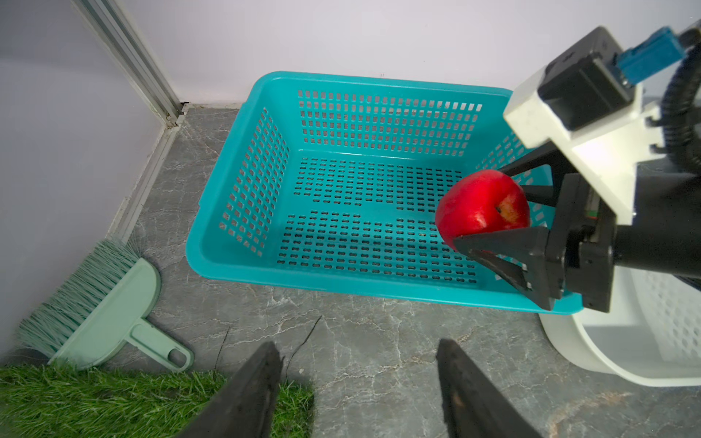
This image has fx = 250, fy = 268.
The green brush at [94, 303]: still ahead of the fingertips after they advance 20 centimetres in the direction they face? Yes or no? No.
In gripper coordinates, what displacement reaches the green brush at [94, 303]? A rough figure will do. 30 centimetres left, 12 centimetres down and 15 centimetres forward.
